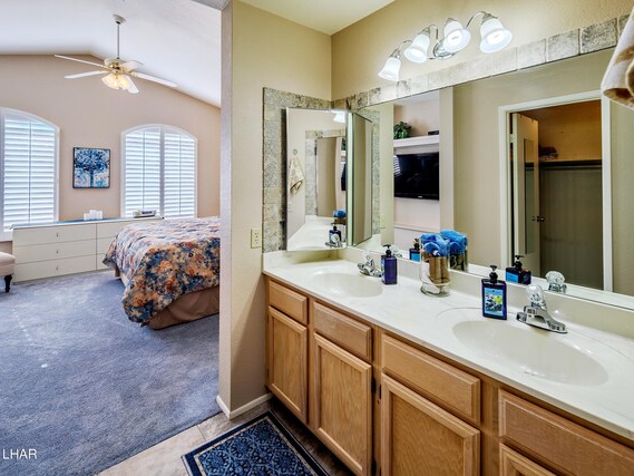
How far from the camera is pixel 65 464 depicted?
5.19 feet

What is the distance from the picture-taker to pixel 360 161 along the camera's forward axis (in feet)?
7.21

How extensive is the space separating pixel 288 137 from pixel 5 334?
10.8ft

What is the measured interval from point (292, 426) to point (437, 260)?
1277 mm

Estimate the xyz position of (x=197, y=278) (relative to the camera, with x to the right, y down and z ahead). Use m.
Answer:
(-1.26, 0.42, 3.35)

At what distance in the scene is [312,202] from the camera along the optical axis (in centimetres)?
218

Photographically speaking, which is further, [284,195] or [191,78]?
[191,78]

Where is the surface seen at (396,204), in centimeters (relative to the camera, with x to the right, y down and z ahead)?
(48, -21, 196)

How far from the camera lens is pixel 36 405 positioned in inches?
79.2

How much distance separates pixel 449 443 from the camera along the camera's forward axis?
1034 millimetres

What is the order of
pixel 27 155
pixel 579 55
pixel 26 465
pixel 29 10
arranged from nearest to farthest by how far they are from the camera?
pixel 579 55, pixel 26 465, pixel 29 10, pixel 27 155

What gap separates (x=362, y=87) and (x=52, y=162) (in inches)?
211

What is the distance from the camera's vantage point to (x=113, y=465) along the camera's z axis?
62.3 inches

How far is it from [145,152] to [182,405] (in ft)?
17.2

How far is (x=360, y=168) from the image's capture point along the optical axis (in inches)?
86.9

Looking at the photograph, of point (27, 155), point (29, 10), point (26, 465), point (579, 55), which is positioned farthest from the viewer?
point (27, 155)

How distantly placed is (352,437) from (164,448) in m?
1.04

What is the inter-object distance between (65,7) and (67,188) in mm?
2700

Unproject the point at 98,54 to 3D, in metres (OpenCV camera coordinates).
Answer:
(-3.65, -3.08, 5.29)

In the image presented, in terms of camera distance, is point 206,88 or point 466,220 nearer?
point 466,220

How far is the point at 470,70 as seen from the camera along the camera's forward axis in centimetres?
154

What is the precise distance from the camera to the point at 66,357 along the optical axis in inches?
103
